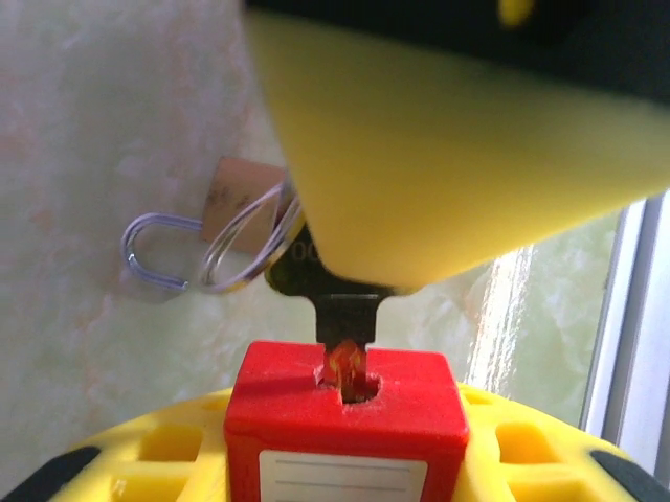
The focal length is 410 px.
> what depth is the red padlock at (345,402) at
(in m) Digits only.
0.070
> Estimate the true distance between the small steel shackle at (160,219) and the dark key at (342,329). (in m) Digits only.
0.190
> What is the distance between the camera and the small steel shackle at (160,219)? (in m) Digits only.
0.229
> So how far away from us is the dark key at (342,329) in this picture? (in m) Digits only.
0.070
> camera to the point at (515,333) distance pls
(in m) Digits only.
0.221
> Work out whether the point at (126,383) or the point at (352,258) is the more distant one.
point at (126,383)
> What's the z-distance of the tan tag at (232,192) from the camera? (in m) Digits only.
0.214
